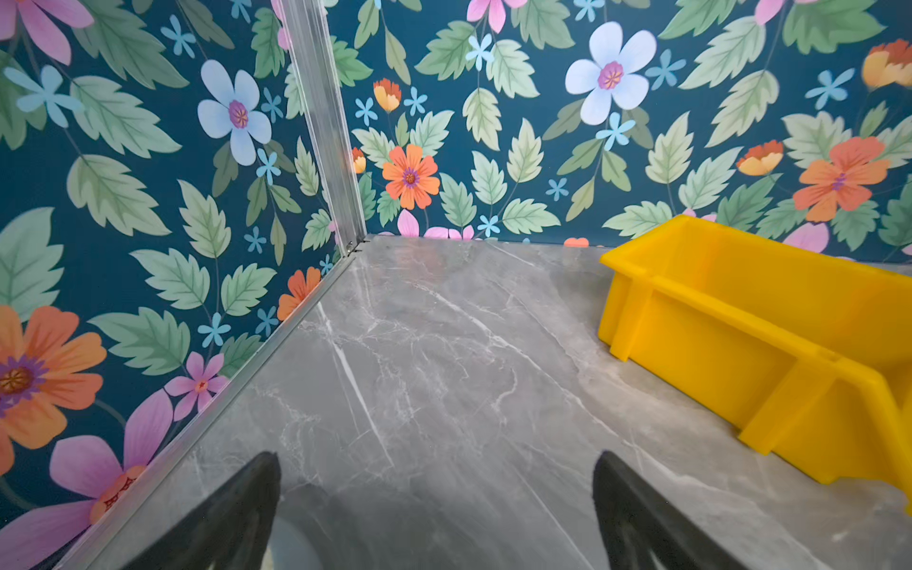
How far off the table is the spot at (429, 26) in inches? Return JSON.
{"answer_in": 9.8}

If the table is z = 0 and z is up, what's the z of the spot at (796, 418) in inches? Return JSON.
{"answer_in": 1.4}

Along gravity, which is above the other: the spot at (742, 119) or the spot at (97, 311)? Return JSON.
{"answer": "spot at (742, 119)"}

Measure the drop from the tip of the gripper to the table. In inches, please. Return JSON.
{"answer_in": 4.5}

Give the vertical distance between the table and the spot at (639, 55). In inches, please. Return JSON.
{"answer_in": 8.0}

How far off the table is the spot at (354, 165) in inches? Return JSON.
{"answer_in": 4.0}

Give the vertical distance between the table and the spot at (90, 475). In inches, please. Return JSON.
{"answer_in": 0.0}

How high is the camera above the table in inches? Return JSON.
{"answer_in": 8.2}

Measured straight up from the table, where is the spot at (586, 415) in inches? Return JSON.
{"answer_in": 0.0}

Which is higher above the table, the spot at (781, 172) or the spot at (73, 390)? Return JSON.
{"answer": "spot at (781, 172)"}

